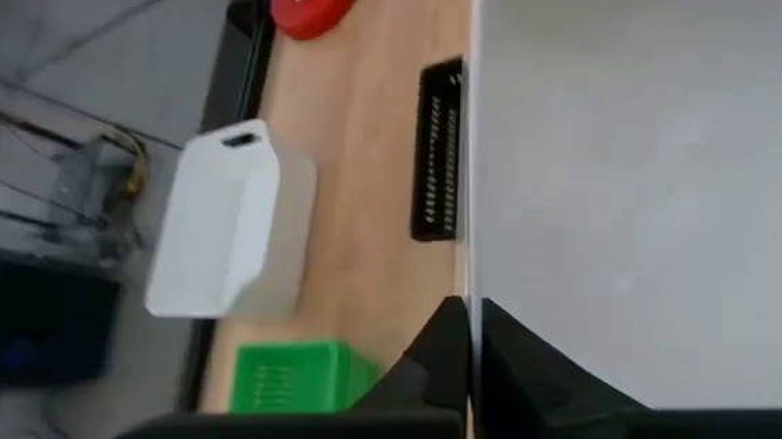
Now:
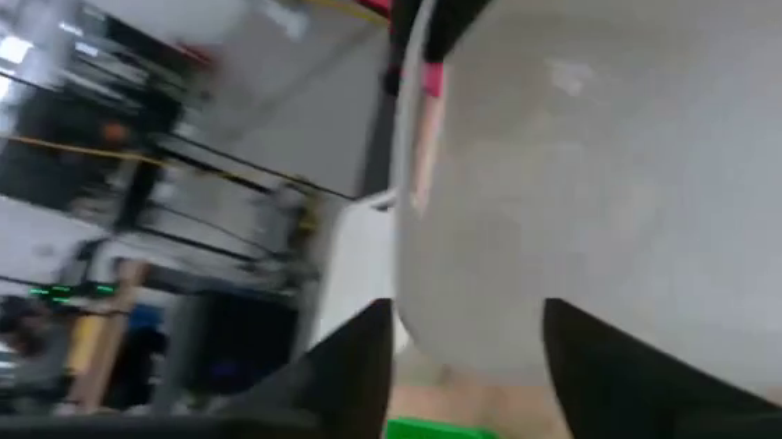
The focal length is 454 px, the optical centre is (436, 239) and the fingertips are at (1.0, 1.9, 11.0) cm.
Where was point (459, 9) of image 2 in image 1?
out of view
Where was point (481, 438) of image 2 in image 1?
[335, 350]
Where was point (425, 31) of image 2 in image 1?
out of view
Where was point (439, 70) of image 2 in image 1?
out of view
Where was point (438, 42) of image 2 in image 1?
out of view
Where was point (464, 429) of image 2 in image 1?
[319, 344]
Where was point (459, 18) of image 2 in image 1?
out of view
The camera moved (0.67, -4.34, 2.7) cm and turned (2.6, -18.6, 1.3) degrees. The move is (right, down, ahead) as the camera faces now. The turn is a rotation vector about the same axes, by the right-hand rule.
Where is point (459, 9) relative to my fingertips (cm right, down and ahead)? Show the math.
Match in image 1: out of view, so can't triangulate
Depth by eye: about 11.7 cm
Right of the camera = (x - centre x) * depth / focal length = (459 - 436) * 11.7 / 454 = 0.6 cm
Down from the camera = (y - centre y) * depth / focal length = (9 - 239) * 11.7 / 454 = -5.9 cm
Offset = (right, down, depth) - fingertips = (0.6, -5.9, 11.7) - (1.0, 1.9, 11.0) = (-0.4, -7.8, 0.7) cm
Between the fingers? no
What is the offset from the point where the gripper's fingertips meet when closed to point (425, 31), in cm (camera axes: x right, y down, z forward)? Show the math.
Match in image 1: out of view, so can't triangulate
Depth by eye: about 12.0 cm
Right of the camera = (x - centre x) * depth / focal length = (425 - 436) * 12.0 / 454 = -0.3 cm
Down from the camera = (y - centre y) * depth / focal length = (31 - 239) * 12.0 / 454 = -5.5 cm
Offset = (right, down, depth) - fingertips = (-0.3, -5.5, 12.0) - (1.0, 1.9, 11.0) = (-1.3, -7.4, 1.0) cm
Between the fingers? no
